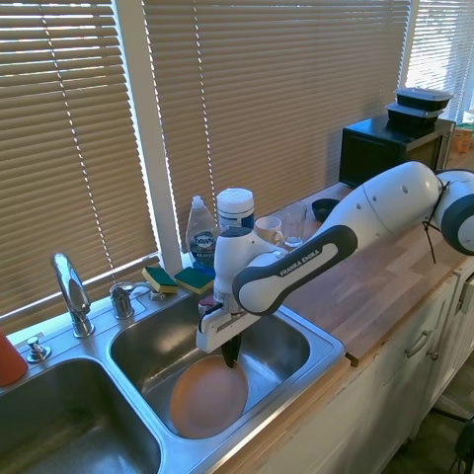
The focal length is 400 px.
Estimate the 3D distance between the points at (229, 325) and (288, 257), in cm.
26.0
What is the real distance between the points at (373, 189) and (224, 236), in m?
0.319
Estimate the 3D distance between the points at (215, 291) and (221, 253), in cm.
9.9
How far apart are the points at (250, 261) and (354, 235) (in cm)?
24.0
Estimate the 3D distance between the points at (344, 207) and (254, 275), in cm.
20.8
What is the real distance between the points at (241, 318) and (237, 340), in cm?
6.2
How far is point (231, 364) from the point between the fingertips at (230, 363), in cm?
1.8
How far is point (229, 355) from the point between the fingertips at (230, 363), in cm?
4.4
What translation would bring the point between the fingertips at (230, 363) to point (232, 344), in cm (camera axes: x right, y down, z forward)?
0.8, -5.8, -3.7
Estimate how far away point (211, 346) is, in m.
0.854
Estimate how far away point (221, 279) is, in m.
0.850
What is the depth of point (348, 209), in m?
0.722
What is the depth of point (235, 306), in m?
0.862
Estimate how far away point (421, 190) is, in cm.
67.9
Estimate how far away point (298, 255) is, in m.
0.718
